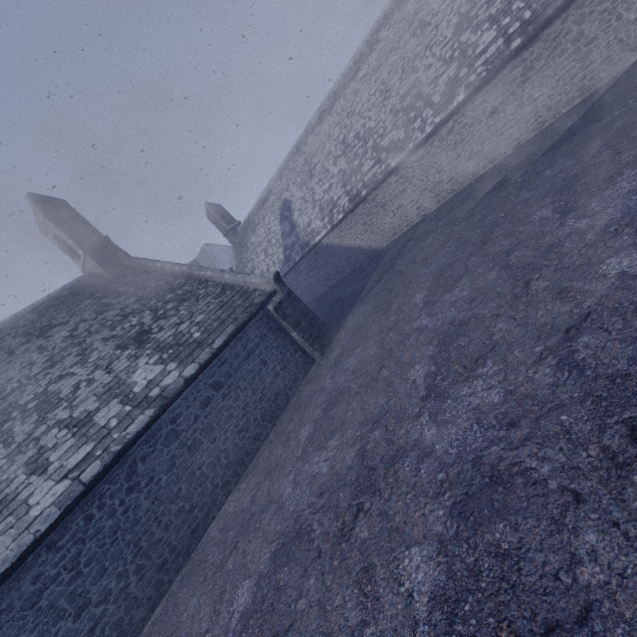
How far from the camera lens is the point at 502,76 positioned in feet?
38.8

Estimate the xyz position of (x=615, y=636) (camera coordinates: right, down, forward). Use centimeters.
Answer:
(193, 206, 207)

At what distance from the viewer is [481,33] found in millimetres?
12211

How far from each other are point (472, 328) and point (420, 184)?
39.2 feet

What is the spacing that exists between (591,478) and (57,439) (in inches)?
397

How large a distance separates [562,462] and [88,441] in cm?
912

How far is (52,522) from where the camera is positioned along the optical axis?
6.24m

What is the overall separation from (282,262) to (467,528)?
865 inches

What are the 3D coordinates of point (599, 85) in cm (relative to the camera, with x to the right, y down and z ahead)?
(959, -796, 1086)

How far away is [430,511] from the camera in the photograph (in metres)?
3.71

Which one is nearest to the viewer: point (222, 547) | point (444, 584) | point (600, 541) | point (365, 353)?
point (600, 541)

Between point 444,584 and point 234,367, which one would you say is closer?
point 444,584

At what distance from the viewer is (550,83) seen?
11352 mm

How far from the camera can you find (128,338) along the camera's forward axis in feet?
33.8

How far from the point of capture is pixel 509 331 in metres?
5.02

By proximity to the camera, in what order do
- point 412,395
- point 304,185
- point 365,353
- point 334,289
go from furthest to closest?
point 304,185 > point 334,289 > point 365,353 > point 412,395

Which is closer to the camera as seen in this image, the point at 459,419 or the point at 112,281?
the point at 459,419

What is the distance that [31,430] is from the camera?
314 inches

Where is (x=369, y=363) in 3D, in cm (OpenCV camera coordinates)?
(129, 114, 799)

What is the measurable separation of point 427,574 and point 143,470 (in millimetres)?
6843

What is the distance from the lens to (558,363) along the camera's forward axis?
12.8 ft

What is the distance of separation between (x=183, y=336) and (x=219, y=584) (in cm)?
652

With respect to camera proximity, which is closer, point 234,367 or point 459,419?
point 459,419
